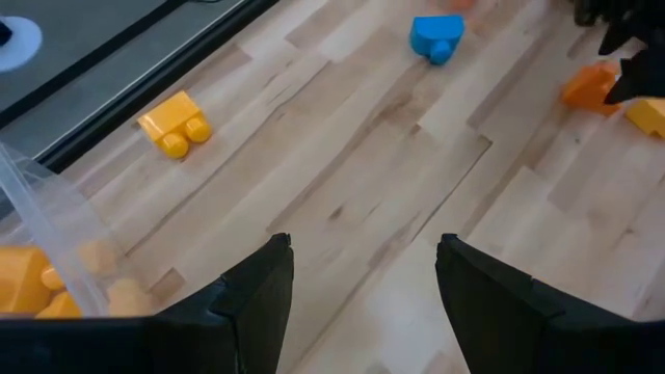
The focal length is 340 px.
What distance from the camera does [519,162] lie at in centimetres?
40.7

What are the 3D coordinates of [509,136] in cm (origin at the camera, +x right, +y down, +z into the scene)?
(21.8, -6.7, 41.8)

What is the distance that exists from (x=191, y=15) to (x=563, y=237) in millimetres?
1730

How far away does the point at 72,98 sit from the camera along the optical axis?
1401mm

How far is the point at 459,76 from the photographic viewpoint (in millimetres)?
447

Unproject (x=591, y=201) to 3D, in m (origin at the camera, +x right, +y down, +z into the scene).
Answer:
(0.301, 0.013, 0.391)

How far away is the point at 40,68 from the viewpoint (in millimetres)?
1448

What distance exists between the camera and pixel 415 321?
34.6 centimetres

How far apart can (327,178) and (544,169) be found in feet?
0.86

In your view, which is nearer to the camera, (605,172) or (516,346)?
(516,346)

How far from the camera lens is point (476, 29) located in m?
0.47

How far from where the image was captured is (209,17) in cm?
154.8

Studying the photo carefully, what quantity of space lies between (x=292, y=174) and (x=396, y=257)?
15.2cm

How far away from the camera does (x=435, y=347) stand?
33.8 centimetres

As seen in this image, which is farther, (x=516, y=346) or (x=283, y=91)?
(x=283, y=91)

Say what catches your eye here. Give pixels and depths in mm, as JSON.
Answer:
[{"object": "blue block", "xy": [436, 37], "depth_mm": 429}]

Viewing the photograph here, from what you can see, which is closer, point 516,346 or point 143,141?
point 516,346

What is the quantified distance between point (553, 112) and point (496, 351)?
1.490 feet
